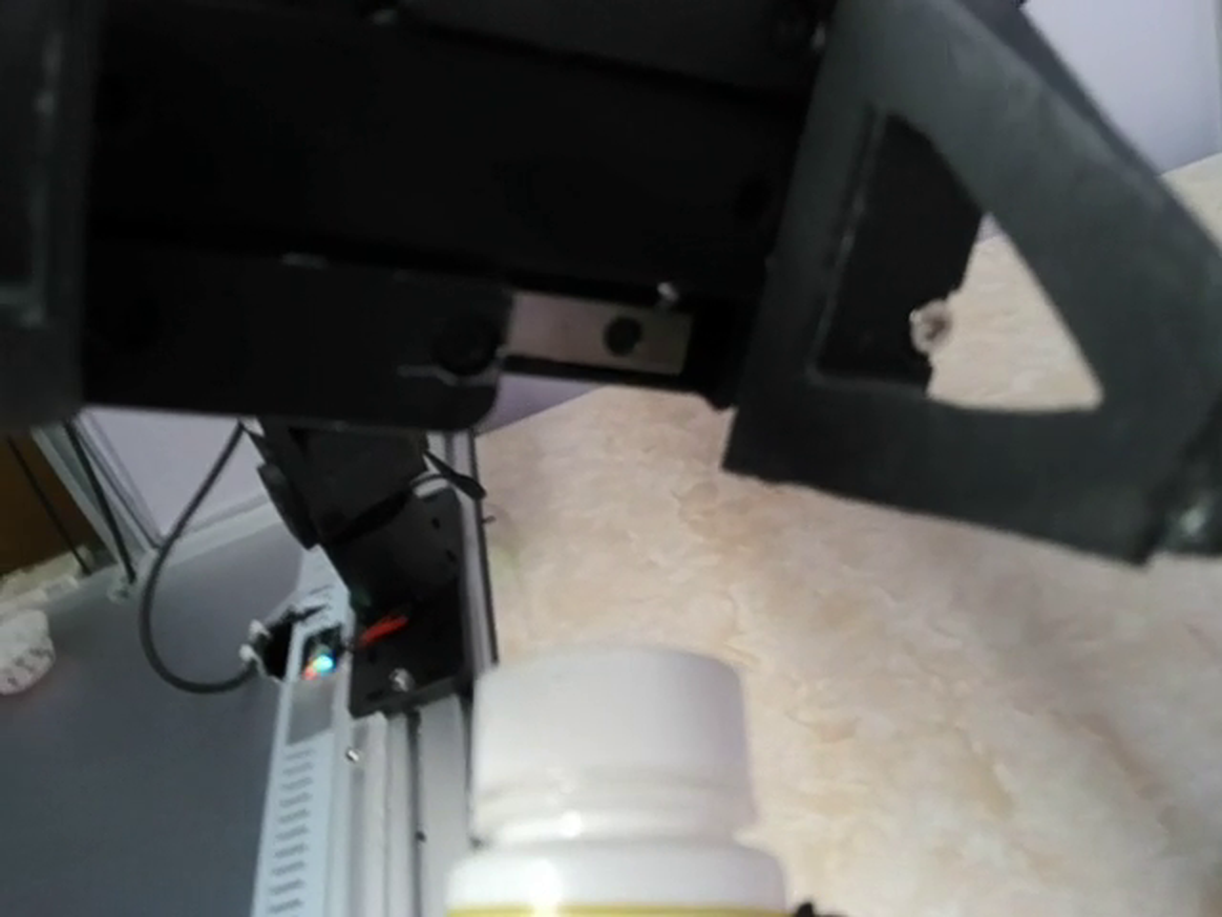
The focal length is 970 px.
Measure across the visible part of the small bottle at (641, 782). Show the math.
Actual span ≈ 2.6 cm
Edges: (474, 782), (749, 782)
Apparent span = 749 − 474 = 275 px
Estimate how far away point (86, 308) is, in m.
0.097
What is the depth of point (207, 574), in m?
0.695
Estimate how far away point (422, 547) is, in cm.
55.1
